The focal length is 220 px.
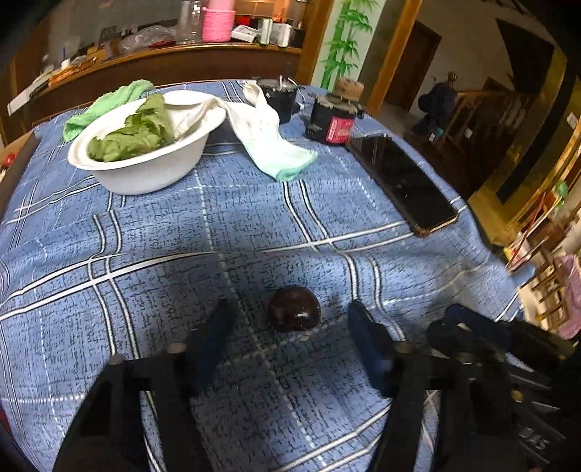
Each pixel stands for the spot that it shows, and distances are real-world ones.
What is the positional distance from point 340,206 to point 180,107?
18.6 centimetres

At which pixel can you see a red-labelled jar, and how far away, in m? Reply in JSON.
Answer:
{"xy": [334, 124], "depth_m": 0.239}

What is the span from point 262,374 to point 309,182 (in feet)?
0.528

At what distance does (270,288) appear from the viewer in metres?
0.124

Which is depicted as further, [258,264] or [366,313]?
[258,264]

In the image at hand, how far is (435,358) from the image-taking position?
6.5cm

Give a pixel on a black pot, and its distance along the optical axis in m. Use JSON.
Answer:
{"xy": [280, 98], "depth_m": 0.235}

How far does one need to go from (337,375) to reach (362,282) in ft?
0.191

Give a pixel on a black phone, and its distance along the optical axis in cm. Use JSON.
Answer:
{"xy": [402, 182], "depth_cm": 22.4}

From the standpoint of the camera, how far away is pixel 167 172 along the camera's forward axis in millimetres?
147

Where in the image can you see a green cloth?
[109, 105]

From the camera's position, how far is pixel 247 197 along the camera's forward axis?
0.172 meters

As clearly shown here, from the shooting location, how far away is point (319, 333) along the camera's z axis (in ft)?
0.416

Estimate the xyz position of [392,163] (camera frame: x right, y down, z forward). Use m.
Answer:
(0.126, -0.100, 0.240)

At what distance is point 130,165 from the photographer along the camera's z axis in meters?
0.109

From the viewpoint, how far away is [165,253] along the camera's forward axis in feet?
0.376

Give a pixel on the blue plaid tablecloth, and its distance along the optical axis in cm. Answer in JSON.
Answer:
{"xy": [254, 218], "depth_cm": 16.4}

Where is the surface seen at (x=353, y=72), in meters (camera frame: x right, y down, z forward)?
(0.227, -0.613, 0.596)

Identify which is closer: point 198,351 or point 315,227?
point 198,351

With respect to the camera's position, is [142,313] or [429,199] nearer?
[142,313]

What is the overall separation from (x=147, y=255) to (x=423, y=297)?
185 mm

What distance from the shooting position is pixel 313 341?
12.3 centimetres

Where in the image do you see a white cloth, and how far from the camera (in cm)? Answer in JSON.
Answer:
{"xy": [268, 141], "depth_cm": 20.3}
